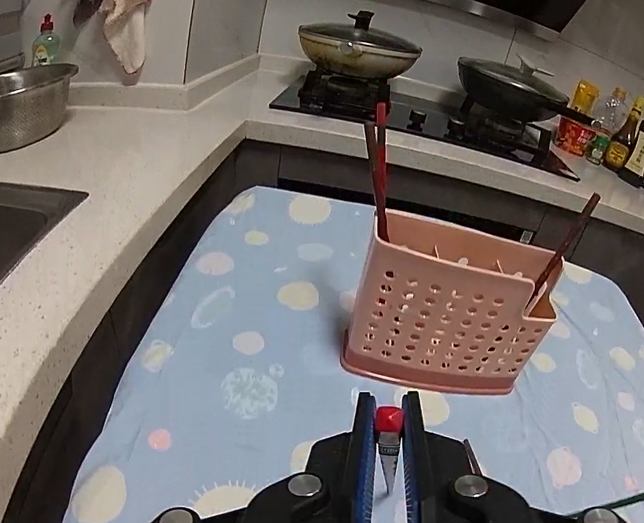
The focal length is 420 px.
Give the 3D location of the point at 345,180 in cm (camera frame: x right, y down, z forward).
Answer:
(4.6, -16.8, 86.2)

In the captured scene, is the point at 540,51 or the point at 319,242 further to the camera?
the point at 540,51

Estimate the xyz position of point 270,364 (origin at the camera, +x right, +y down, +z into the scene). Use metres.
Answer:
(-0.049, 0.094, 0.383)

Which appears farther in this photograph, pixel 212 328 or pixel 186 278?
pixel 186 278

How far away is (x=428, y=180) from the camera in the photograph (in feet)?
2.75

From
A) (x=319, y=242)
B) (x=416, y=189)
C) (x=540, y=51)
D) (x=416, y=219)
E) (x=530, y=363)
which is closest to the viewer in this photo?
(x=416, y=219)

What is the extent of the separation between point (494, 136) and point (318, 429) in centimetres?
91.7

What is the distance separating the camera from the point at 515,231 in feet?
2.91

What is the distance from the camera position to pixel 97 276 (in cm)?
36.0

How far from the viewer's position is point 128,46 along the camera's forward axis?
71.0 cm

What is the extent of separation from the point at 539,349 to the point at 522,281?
0.658ft

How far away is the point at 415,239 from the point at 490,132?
787mm

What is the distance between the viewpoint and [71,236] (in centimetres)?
40.4

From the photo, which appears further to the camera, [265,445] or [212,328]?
[212,328]

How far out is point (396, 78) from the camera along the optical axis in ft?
4.09

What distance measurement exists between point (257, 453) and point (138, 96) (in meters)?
0.76

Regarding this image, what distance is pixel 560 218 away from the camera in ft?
2.78

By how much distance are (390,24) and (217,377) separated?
1.21 metres

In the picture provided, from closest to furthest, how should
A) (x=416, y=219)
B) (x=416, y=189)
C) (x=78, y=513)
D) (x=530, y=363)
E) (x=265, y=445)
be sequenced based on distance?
1. (x=78, y=513)
2. (x=265, y=445)
3. (x=416, y=219)
4. (x=530, y=363)
5. (x=416, y=189)

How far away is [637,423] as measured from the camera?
363 millimetres

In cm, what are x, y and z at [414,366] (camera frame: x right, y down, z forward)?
(8.6, 9.8, 37.7)

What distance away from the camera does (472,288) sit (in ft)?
1.05

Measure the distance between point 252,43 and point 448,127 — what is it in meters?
0.68
